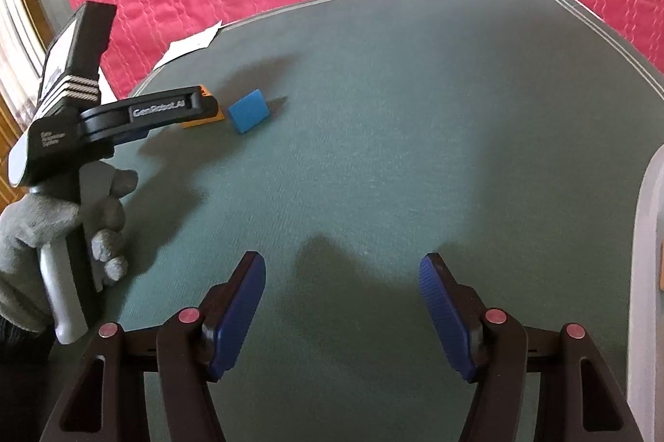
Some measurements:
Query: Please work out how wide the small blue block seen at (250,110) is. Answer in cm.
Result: 3.2 centimeters
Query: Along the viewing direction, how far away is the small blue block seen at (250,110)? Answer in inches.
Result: 8.9 inches
